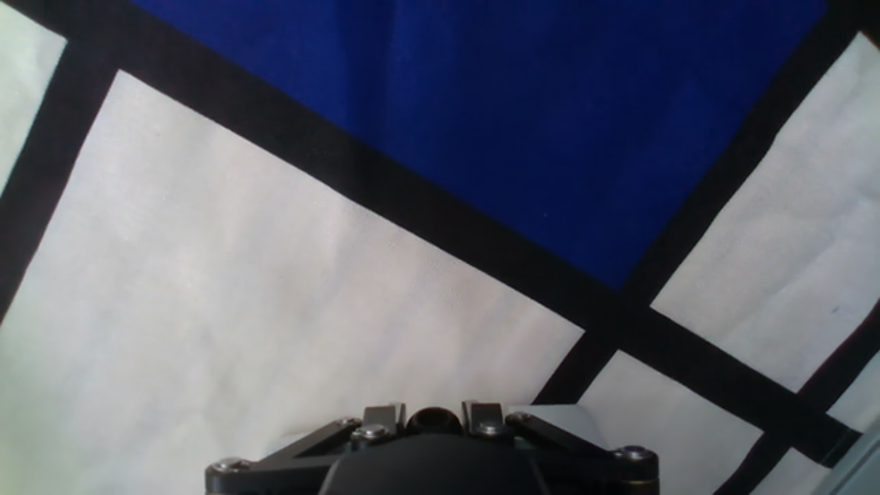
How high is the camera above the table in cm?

27.5 centimeters

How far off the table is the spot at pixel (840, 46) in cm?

0.0 centimeters

